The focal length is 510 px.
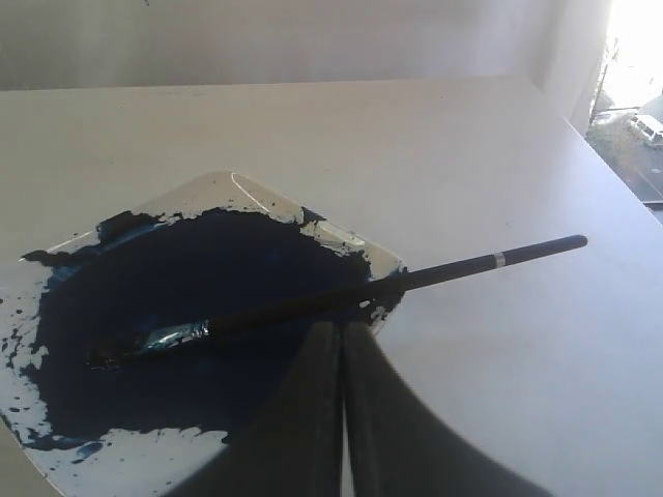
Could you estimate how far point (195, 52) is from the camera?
0.767m

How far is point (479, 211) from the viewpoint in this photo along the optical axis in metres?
0.438

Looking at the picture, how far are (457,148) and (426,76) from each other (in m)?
0.309

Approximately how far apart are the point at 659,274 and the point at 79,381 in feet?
1.283

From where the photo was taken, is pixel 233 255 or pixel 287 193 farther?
pixel 287 193

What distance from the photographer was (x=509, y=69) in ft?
2.600

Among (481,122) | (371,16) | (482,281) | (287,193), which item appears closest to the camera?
(482,281)

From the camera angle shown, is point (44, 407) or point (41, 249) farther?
point (41, 249)

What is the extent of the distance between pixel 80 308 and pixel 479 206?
1.059 feet

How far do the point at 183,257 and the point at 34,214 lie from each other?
16.8 cm

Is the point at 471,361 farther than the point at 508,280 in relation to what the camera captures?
No

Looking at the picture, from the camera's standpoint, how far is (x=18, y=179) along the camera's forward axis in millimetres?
509

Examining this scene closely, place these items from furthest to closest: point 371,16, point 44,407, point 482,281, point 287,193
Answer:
1. point 371,16
2. point 287,193
3. point 482,281
4. point 44,407

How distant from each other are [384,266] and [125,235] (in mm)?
211

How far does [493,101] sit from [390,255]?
1.193 feet

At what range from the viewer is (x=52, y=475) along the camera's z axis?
0.253 meters

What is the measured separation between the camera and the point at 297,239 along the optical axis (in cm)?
40.1

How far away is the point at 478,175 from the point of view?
48.8 centimetres

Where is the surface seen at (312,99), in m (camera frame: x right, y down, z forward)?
(-0.023, -0.164, 0.657)

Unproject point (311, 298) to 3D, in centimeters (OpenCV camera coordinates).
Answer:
(-1.2, 4.6, 32.8)

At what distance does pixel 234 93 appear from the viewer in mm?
683

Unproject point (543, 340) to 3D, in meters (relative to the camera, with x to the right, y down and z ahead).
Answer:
(0.133, 0.071, 0.321)

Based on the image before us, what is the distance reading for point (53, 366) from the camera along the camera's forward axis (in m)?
0.313
